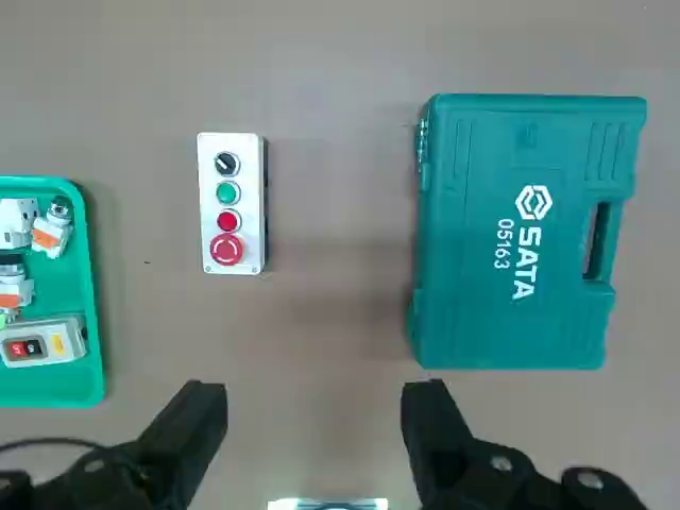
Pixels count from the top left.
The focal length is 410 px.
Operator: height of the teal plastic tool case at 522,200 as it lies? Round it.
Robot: 0.08 m.
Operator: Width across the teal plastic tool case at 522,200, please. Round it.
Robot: 0.25 m.
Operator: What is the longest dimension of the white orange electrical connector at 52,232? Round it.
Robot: 0.08 m.
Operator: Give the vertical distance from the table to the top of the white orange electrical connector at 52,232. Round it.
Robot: 0.03 m.
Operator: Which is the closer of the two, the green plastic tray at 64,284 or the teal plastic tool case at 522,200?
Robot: The teal plastic tool case.
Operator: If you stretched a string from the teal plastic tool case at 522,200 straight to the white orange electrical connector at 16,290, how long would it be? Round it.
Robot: 0.67 m.
